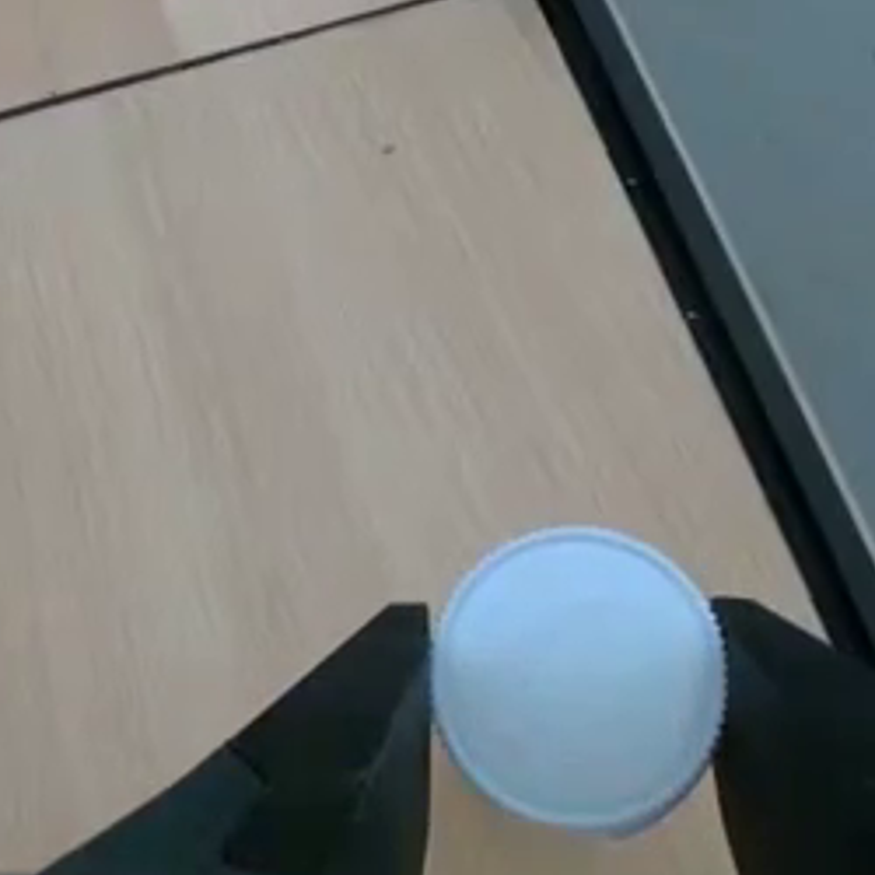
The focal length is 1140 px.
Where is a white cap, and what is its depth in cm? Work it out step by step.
Position in the image: (575, 638)
Endpoints: (577, 530), (577, 827)
Apparent size = 827 - 530 = 297 px
Physical size ≈ 2.6 cm
Depth = focal length × physical size / apparent size = 1140 × 2.6 / 297 = 10.0 cm
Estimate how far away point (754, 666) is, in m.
0.090
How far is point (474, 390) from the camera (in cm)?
17.1
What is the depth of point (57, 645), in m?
0.158
